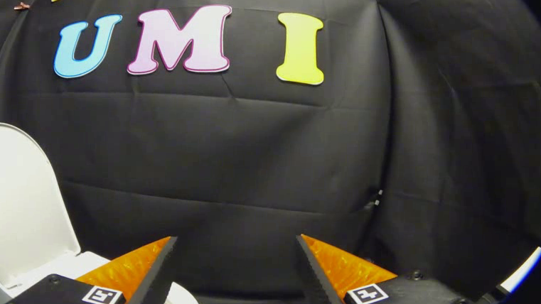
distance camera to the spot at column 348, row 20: 0.739 m.
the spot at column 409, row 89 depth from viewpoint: 0.651 m.
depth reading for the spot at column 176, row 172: 0.688 m.
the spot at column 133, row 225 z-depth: 0.670 m.
